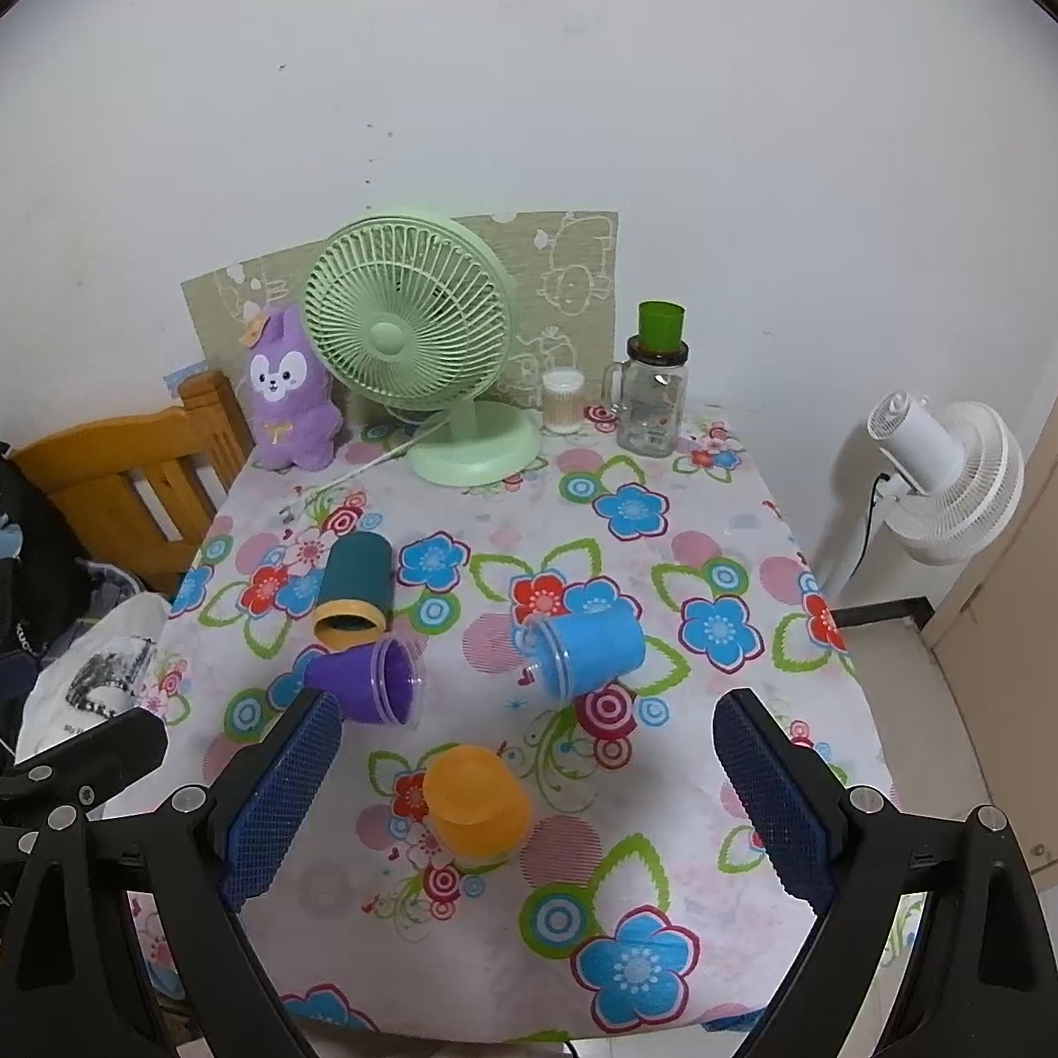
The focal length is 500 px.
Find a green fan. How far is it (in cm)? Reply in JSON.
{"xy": [405, 297], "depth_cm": 38.1}
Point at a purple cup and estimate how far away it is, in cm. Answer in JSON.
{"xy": [377, 681], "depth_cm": 34.5}
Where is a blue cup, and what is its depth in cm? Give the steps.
Position in the image: (577, 655)
Opposite edges: (579, 613), (590, 692)
Size in pixels = √((590 − 579)² + (692 − 613)²) = 80 px
Real size ≈ 6.0 cm
Depth = focal length × real size ÷ size in pixels = 500 × 6.0 ÷ 80 = 37.5 cm
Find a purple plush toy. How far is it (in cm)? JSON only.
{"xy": [295, 419], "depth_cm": 58.9}
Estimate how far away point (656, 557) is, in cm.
49.7
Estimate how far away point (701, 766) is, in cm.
34.8
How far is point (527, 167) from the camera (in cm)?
46.8
